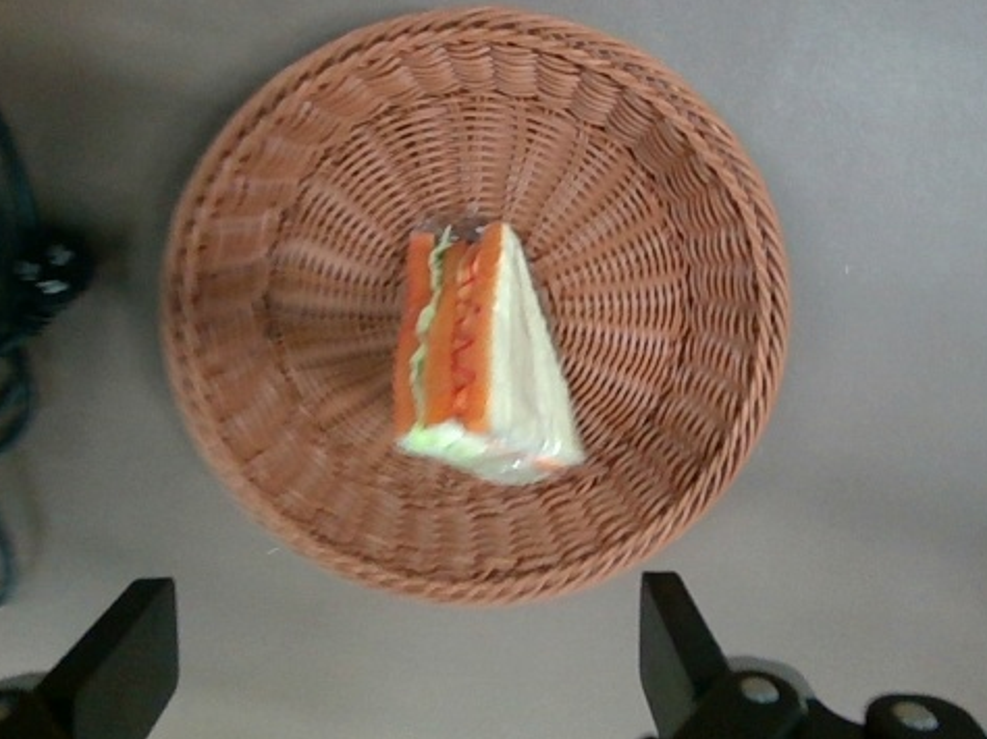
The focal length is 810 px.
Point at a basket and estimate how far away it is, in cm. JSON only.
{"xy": [684, 281], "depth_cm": 41.9}
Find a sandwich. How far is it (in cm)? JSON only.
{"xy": [476, 358], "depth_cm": 32.3}
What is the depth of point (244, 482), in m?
0.390
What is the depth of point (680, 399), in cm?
42.5
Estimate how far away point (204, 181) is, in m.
0.352
